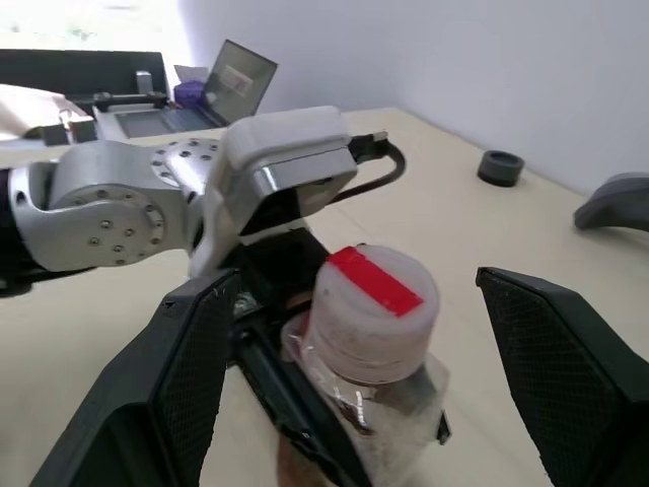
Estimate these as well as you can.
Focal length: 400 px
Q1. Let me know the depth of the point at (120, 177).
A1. 20.2 centimeters.

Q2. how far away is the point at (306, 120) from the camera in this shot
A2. 14.4 centimeters.

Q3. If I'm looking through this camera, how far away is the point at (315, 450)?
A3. About 13.3 centimeters.

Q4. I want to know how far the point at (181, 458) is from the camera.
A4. It's 6.5 centimeters away.

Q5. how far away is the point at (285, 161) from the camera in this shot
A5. Somewhere near 13.8 centimeters.

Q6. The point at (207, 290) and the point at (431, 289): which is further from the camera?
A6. It's the point at (431, 289).

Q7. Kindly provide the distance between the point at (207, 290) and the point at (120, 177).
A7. Best guess: 14.8 centimeters.

